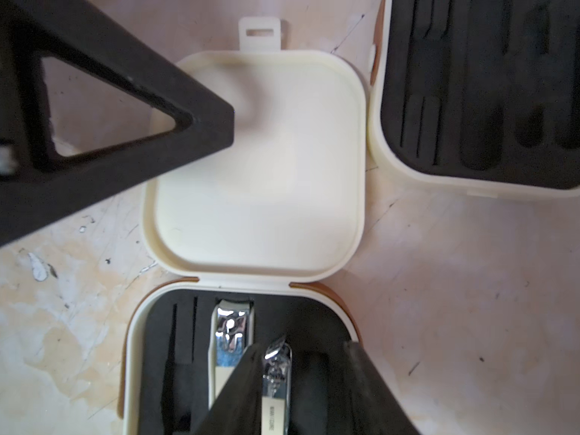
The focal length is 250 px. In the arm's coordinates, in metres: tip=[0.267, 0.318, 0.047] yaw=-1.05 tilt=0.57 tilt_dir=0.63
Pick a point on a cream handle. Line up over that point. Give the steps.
Cream handle: at (273, 425)
Spot straight below the gripper: (302, 346)
Offset right in the image ≈ -0.013 m
Offset up in the image ≈ -0.031 m
Image right, in the arm's axes = (cos(yaw), sin(yaw)) = (cos(-1.05), sin(-1.05)) = (0.498, -0.867)
Image up, in the arm's axes = (-sin(yaw), cos(yaw)) = (0.867, 0.498)
Move = offset right × image right + offset up × image up = -0.013 × (0.498, -0.867) + (-0.031) × (0.867, 0.498) = (-0.033, -0.004) m
Goal = tip + move = (0.267, 0.318) + (-0.033, -0.004) = (0.234, 0.314) m
Distance to move = √((-0.033)² + (-0.004)²) = 0.033 m
Lined up already (within 0.02 m)? 0.033 ≥ 0.02, so no
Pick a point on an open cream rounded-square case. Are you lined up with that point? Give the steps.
Open cream rounded-square case: at (133, 352)
Spot straight below the gripper: (302, 346)
Offset right in the image ≈ -0.081 m
Offset up in the image ≈ -0.005 m
Image right, in the arm's axes = (cos(yaw), sin(yaw)) = (cos(-1.05), sin(-1.05)) = (0.498, -0.867)
Image up, in the arm's axes = (-sin(yaw), cos(yaw)) = (0.867, 0.498)
Move = offset right × image right + offset up × image up = -0.081 × (0.498, -0.867) + (-0.005) × (0.867, 0.498) = (-0.045, 0.068) m
Goal = tip + move = (0.267, 0.318) + (-0.045, 0.068) = (0.222, 0.386) m
Distance to move = √((-0.045)² + 0.068²) = 0.082 m
Lined up (within 0.02 m)? 0.082 ≥ 0.02, so no
